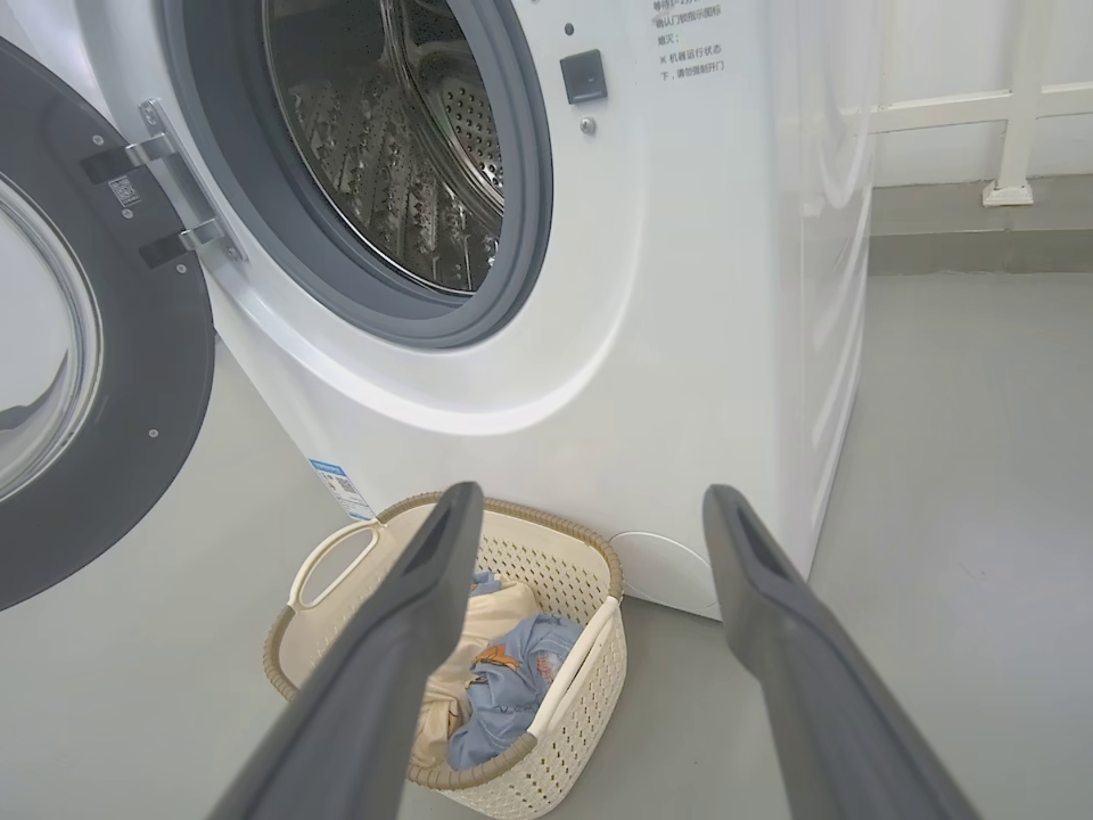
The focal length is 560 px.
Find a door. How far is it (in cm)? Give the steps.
Location: (156, 376)
Edges: (31, 58), (31, 597)
Apparent span = 597 - 58 = 539 px
True span: about 44.9 cm
Depth = focal length * true span / apparent span = 560 * 44.9 / 539 = 46.6 cm
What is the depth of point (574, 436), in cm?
45.0
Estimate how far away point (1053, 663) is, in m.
0.450
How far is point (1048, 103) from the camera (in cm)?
85.1
